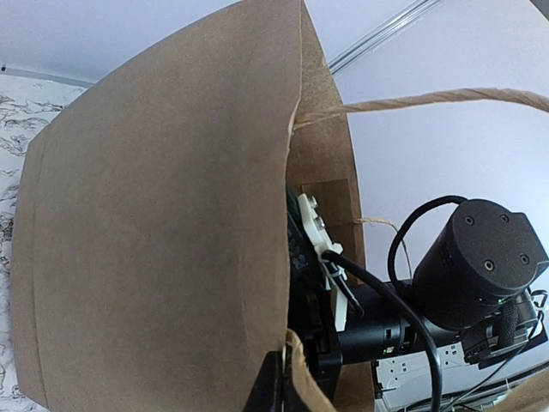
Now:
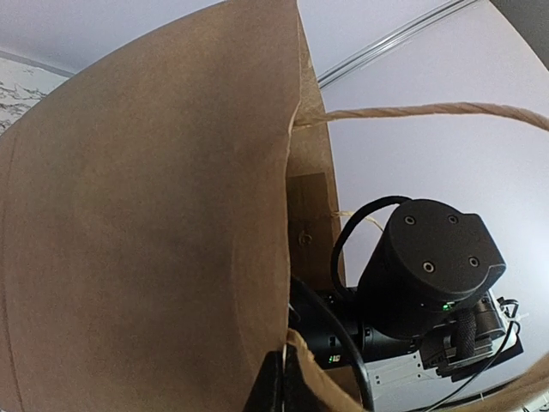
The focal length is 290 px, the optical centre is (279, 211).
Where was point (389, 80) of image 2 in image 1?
[403, 60]
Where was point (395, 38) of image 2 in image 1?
[405, 16]
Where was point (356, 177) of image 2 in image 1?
[375, 161]
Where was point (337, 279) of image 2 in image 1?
moved
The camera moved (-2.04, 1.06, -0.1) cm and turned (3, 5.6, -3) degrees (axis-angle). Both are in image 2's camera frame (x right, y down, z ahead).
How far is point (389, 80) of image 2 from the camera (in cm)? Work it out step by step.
In image 1: (403, 60)
Lens distortion: too large to triangulate
Estimated depth ≈ 73.6 cm
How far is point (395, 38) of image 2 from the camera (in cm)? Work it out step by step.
In image 1: (405, 16)
Lens distortion: too large to triangulate
Estimated depth ≈ 70.7 cm
